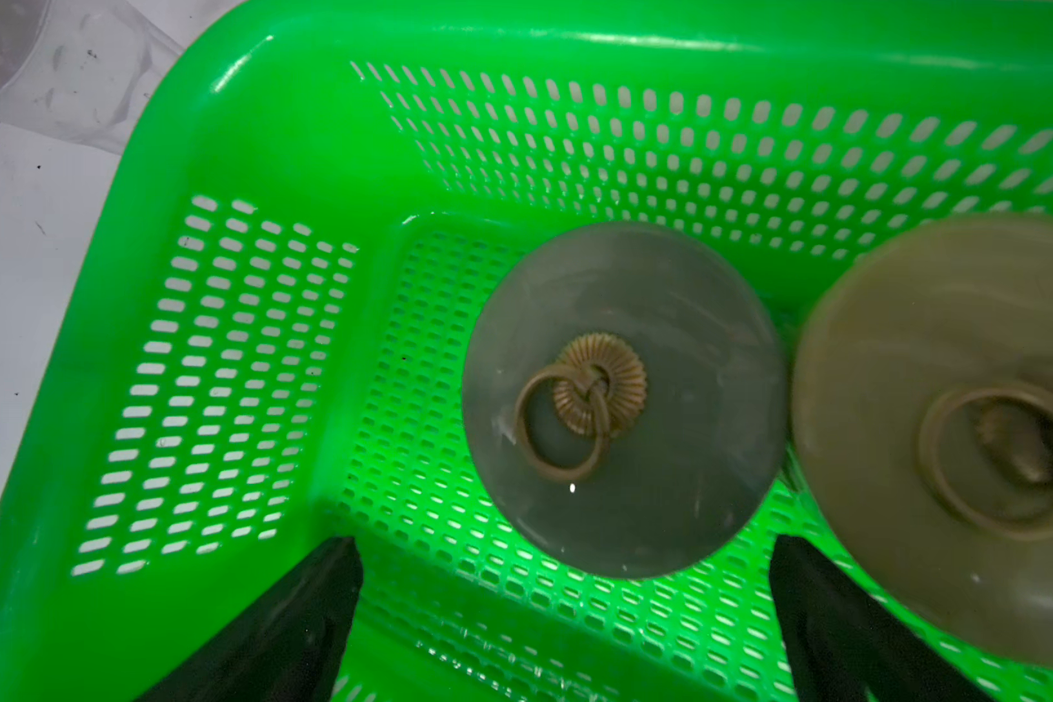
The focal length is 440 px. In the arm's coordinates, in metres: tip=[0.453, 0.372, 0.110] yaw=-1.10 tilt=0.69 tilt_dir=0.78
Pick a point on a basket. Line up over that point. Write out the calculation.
Basket: pixel (380, 133)
Spot straight below the gripper: (563, 556)
Offset right in the image ≈ -0.085 m
Offset up in the image ≈ 0.130 m
Image right, in the arm's axes = (cos(yaw), sin(yaw)) = (cos(-1.10), sin(-1.10)) = (0.454, -0.891)
Image up, in the arm's axes = (-sin(yaw), cos(yaw)) = (0.891, 0.454)
Move = offset right × image right + offset up × image up = -0.085 × (0.454, -0.891) + 0.130 × (0.891, 0.454) = (0.077, 0.135) m
New position = tip + move = (0.453, 0.372) + (0.077, 0.135) = (0.530, 0.507) m
Length of the move = √(0.077² + 0.135²) = 0.155 m
Lined up to begin with (within 0.02 m)? 0.155 ≥ 0.02, so no
